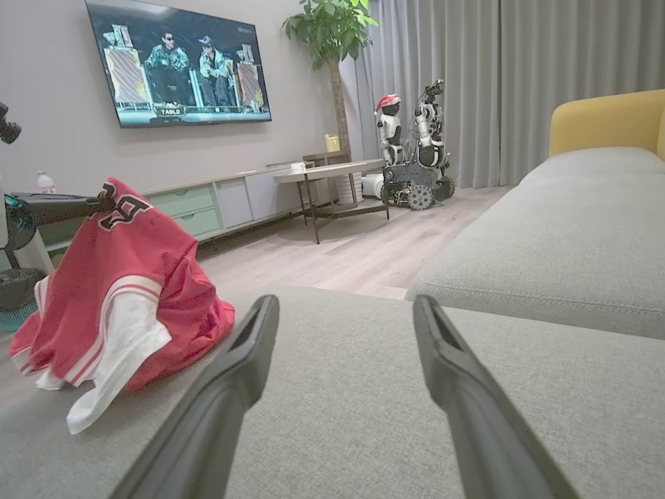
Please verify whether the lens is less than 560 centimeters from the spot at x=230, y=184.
Yes.
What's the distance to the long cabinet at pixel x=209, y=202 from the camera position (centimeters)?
229.2 centimeters or so.
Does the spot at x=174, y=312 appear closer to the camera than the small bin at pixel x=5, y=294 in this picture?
Yes.
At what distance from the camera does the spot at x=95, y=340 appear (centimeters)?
It's about 32.7 centimeters away.
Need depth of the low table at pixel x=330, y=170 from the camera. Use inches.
About 85.3 inches.
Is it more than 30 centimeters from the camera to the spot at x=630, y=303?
Yes.
